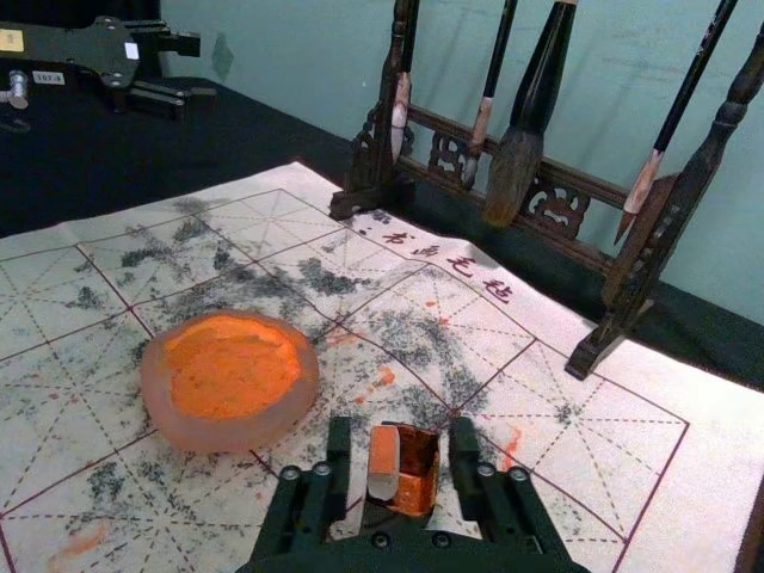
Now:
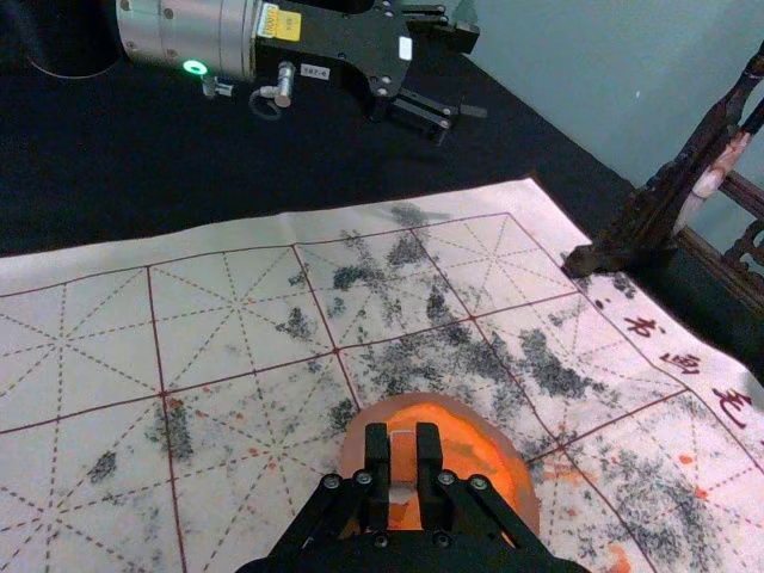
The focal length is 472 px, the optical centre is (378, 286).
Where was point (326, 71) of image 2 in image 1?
[60, 75]
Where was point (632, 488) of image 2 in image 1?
[392, 330]
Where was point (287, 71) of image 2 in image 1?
[18, 77]
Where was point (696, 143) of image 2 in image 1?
[384, 92]
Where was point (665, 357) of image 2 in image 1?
[415, 252]
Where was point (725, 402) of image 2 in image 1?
[456, 265]
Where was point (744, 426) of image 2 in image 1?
[470, 276]
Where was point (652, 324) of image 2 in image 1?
[404, 235]
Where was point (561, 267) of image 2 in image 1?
[329, 215]
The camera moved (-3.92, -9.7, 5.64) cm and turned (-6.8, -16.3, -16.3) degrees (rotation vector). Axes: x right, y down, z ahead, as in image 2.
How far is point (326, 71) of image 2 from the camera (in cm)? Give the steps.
In image 1: (60, 75)
Lens distortion: small
Corrected for the turn = (60, 75) rotated by (6.8, 16.3, 16.3) degrees = (284, -26)
Shift in y = -26 - 71 = -97 px
Pixels from centre = -26 - 286 = -312 px
Depth = (focal length × move down - pixels from centre × move ahead) / shift = (472 × (-9.7) - (-312) × 5.64) / (-97) = (-4578.4 - (-1759.68)) / (-97) = -2818.72 / (-97) = 29.1 cm
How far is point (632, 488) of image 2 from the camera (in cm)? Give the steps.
In image 1: (392, 330)
Lens distortion: small
Corrected for the turn = (392, 330) rotated by (6.8, 16.3, 16.3) degrees = (524, 297)
Shift in y = 297 - 488 = -191 px
Pixels from centre = 297 - 286 = 11 px
Depth = (focal length × move down - pixels from centre × move ahead) / shift = (472 × (-9.7) - 11 × 5.64) / (-191) = (-4578.4 - 62.04) / (-191) = -4640.44 / (-191) = 24.3 cm
